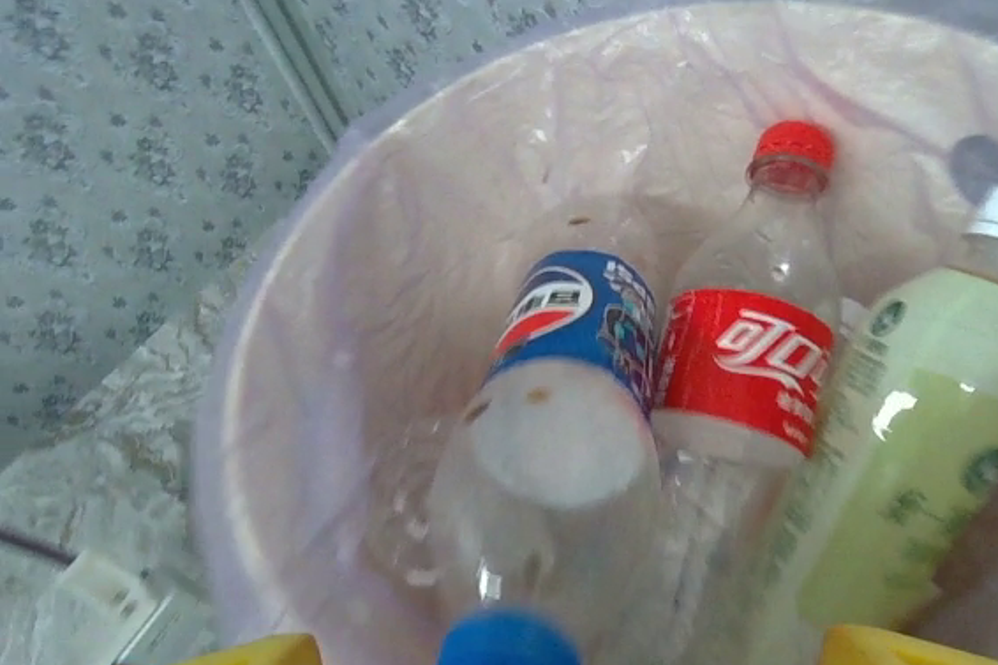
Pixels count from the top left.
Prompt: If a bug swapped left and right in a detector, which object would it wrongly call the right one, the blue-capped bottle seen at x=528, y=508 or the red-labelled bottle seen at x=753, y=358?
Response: the blue-capped bottle

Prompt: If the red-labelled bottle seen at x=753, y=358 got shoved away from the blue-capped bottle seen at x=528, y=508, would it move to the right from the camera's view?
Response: yes

